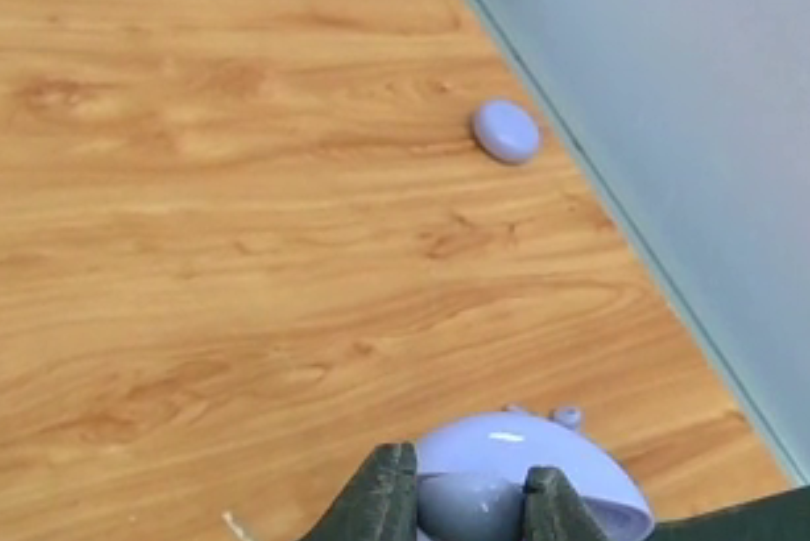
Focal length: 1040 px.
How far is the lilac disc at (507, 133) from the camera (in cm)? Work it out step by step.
Actual size ~ 4.9 cm
Opposite edges: (481, 106), (531, 157)
Size in pixels = sqrt((531 - 481)**2 + (157 - 106)**2) = 71 px
Distance = focal length * actual size / size in pixels = 1040 * 4.9 / 71 = 71.8 cm
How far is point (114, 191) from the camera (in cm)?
52.0
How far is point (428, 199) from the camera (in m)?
0.649
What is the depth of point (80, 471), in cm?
42.9
